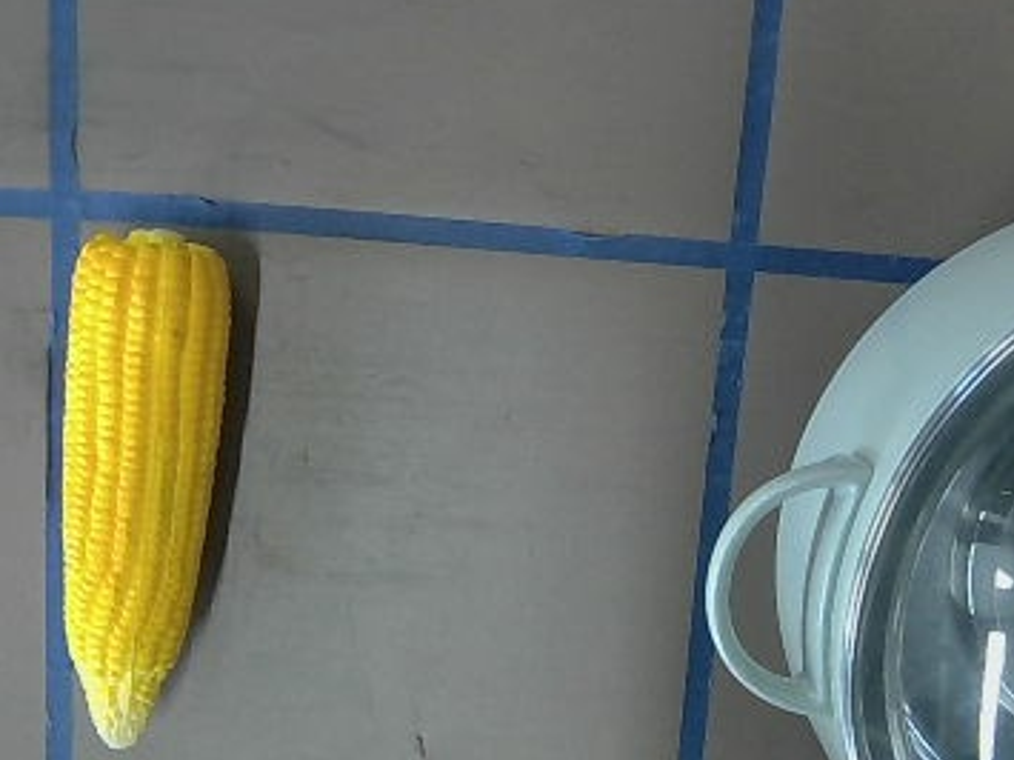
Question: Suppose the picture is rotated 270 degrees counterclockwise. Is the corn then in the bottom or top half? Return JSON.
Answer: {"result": "top"}

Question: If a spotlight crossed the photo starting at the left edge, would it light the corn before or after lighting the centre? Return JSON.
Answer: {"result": "before"}

